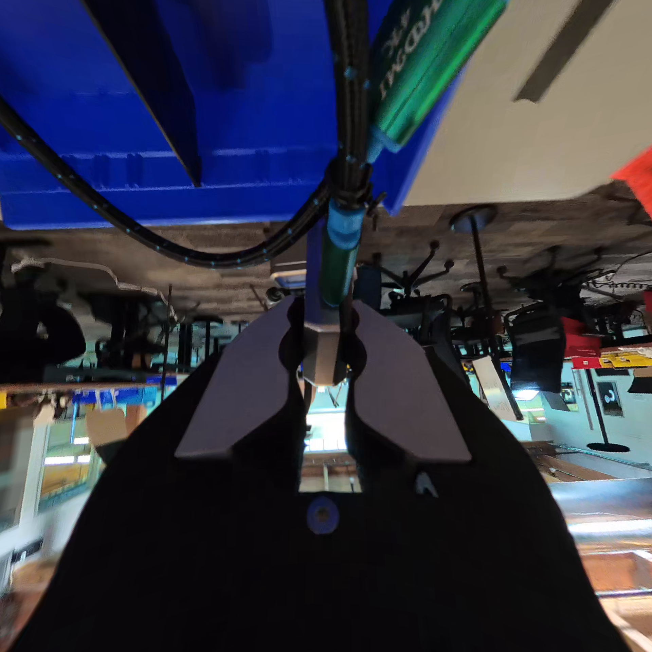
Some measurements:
* **camera-to-blue bin @ x=106, y=106 distance (m):** 0.20
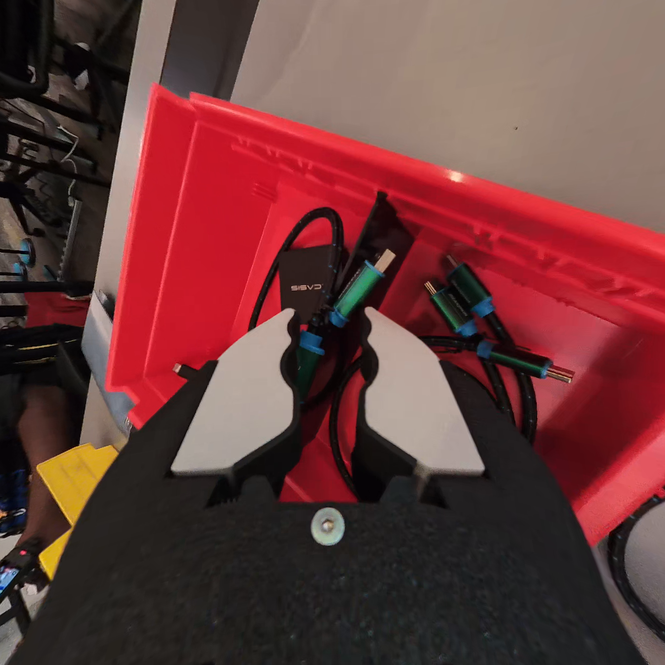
* **camera-to-point x=242, y=353 distance (m):** 0.10
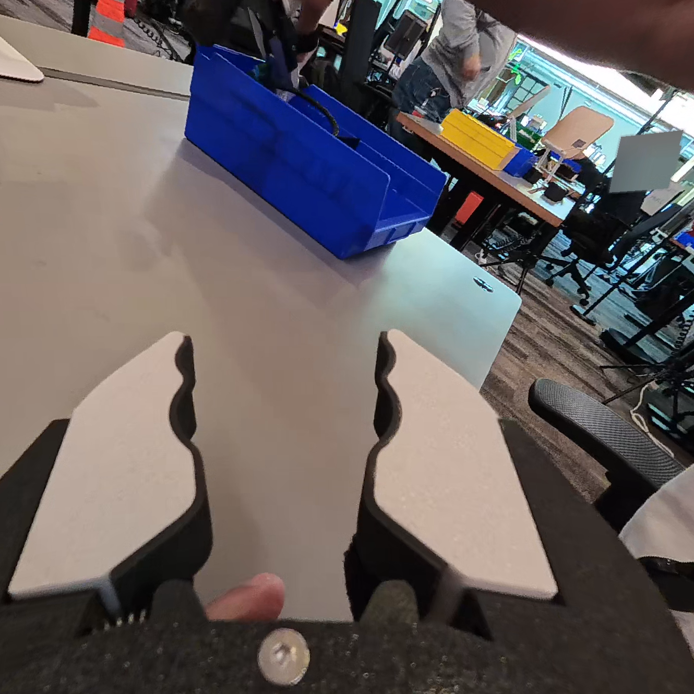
* **camera-to-blue bin @ x=310, y=168 distance (m):** 0.45
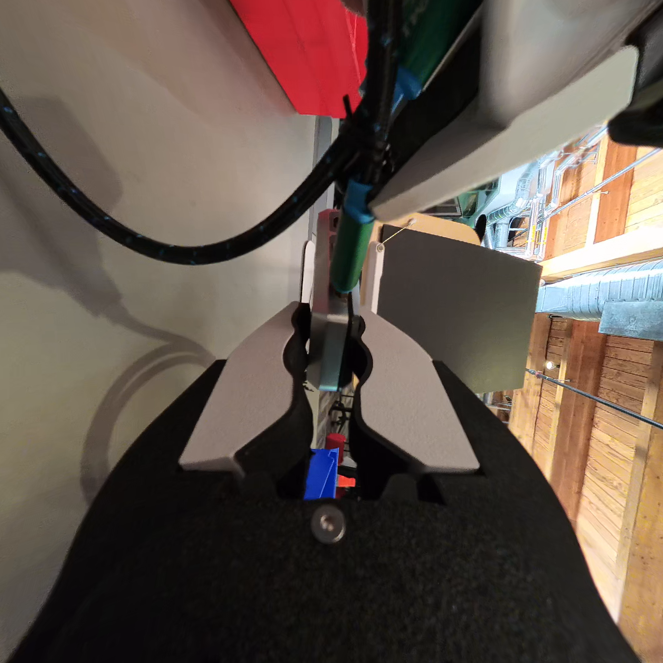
* **camera-to-green plug @ x=349, y=255 distance (m):** 0.09
